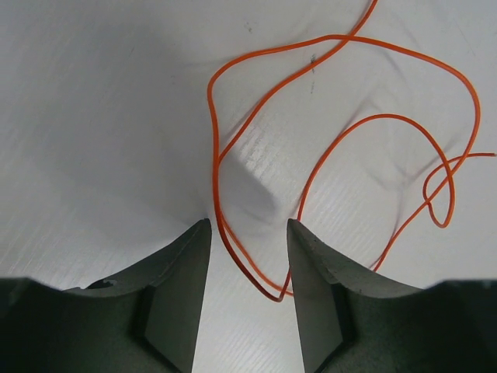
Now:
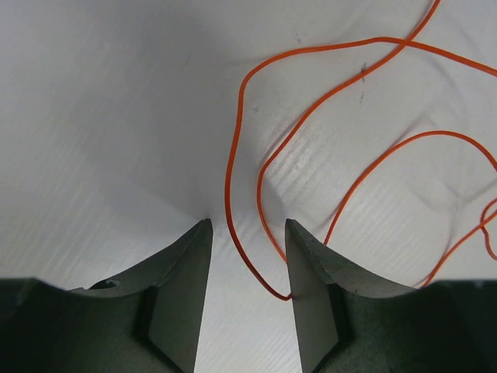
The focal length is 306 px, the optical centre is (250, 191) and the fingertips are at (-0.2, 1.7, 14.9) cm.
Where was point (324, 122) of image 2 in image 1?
[277, 112]
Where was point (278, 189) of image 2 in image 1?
[235, 182]
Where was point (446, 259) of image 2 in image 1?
[396, 239]
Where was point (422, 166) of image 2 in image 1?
[371, 149]
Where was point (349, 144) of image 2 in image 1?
[302, 133]
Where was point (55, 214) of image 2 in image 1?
out of view
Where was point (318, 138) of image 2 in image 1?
[272, 128]
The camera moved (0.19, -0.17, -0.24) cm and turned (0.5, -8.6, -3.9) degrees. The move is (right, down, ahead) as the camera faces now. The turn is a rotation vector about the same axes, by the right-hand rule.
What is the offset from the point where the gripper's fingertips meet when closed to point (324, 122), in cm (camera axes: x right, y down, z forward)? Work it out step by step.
Match in image 1: (277, 112)
Lens distortion: small
Corrected for the turn = (277, 112) rotated by (-0.5, 8.6, 3.9) degrees = (330, 116)
Parallax in x = 330 - 324 = 6 px, too small to triangulate
Depth ≈ 14.1 cm
Right of the camera = (x - centre x) × depth / focal length = (324 - 250) × 14.1 / 306 = 3.4 cm
Down from the camera = (y - centre y) × depth / focal length = (122 - 191) × 14.1 / 306 = -3.2 cm
From the fingertips = (right, down, depth) - fingertips = (3.4, -3.2, 14.1) - (-0.2, 1.7, 14.9) = (3.6, -4.9, -0.8) cm
Between the fingers? no
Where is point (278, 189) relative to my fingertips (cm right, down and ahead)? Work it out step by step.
Match in image 1: (235, 182)
Lens distortion: small
Corrected for the turn = (235, 182) rotated by (-0.5, 8.6, 3.9) degrees = (282, 185)
Parallax in x = 282 - 278 = 4 px, too small to triangulate
Depth ≈ 15.0 cm
Right of the camera = (x - centre x) × depth / focal length = (278 - 250) × 15.0 / 306 = 1.4 cm
Down from the camera = (y - centre y) × depth / focal length = (189 - 191) × 15.0 / 306 = -0.1 cm
From the fingertips = (right, down, depth) - fingertips = (1.4, -0.1, 15.0) - (-0.2, 1.7, 14.9) = (1.6, -1.8, 0.1) cm
Between the fingers? maybe
